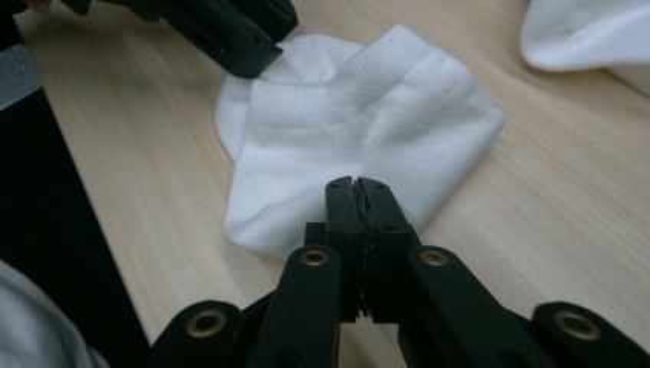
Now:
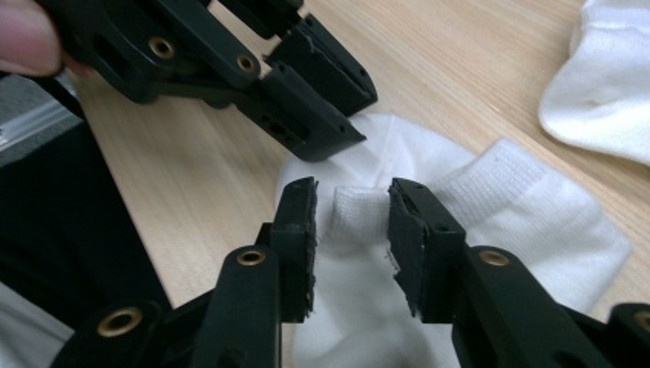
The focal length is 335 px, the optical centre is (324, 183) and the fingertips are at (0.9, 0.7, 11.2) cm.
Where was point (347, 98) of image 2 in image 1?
[271, 23]
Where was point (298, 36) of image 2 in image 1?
out of view
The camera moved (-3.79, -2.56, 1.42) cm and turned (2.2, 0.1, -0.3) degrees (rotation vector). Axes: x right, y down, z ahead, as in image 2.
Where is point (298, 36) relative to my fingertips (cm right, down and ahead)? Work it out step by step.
Same point in image 1: out of view, so can't triangulate
Depth: about 11.6 cm
Right of the camera = (x - centre x) * depth / focal length = (298 - 324) * 11.6 / 335 = -0.9 cm
Down from the camera = (y - centre y) * depth / focal length = (36 - 183) * 11.6 / 335 = -5.1 cm
From the fingertips = (right, down, depth) - fingertips = (-0.9, -5.1, 11.6) - (0.9, 0.7, 11.2) = (-1.8, -5.8, 0.4) cm
Is that point where the fingertips would close? no
